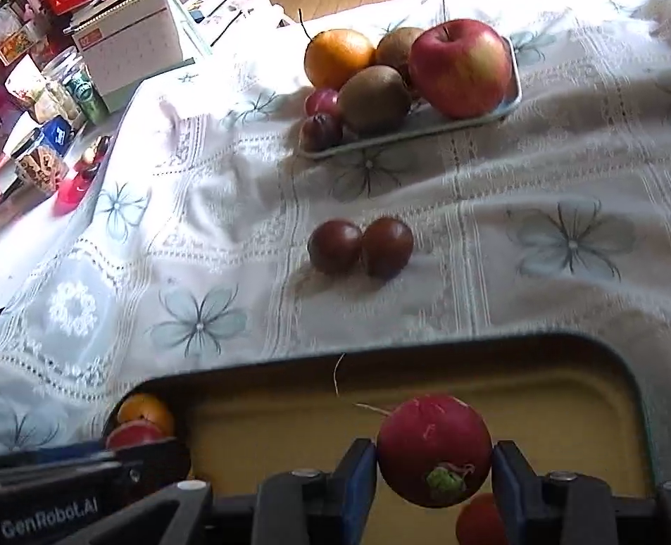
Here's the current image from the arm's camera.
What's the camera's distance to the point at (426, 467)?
12.3 cm

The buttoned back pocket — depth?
No buttoned back pocket in view

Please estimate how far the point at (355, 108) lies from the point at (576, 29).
21.8 cm

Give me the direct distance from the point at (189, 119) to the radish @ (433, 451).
50.4 cm

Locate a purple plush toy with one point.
Not in the image

